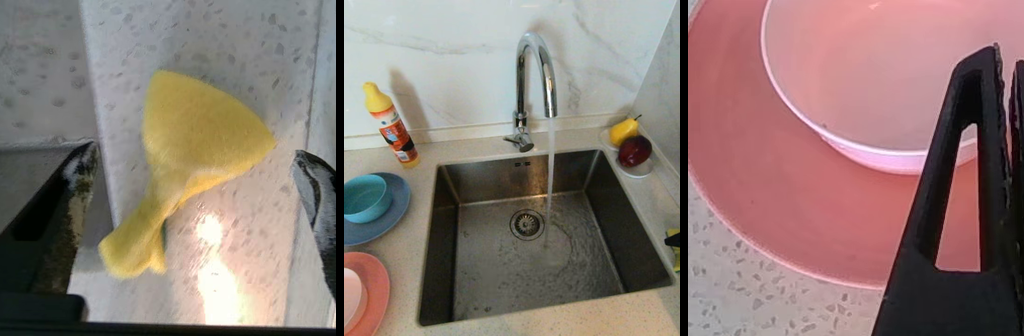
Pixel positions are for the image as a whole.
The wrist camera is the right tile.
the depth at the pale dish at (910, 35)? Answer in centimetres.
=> 28.1
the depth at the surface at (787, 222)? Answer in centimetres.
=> 24.5
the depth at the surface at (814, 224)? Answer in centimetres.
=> 24.7
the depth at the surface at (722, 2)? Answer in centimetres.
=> 29.1
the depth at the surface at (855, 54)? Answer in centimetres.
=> 28.0
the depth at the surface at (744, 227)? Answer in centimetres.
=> 23.9
